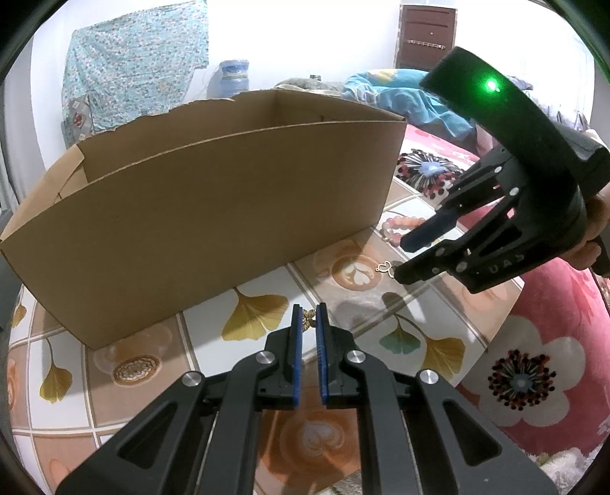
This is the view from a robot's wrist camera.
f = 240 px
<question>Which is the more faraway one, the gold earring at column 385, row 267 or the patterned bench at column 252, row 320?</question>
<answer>The gold earring</answer>
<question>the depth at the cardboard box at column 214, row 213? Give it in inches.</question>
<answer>Approximately 4.6in</answer>
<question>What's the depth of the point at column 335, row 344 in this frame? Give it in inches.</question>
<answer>Approximately 3.5in</answer>
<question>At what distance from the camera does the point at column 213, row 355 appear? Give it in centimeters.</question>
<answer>Approximately 13.2cm</answer>
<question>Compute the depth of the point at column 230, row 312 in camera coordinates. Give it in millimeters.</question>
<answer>Approximately 156mm</answer>
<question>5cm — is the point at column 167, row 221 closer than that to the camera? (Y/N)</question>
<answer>N</answer>
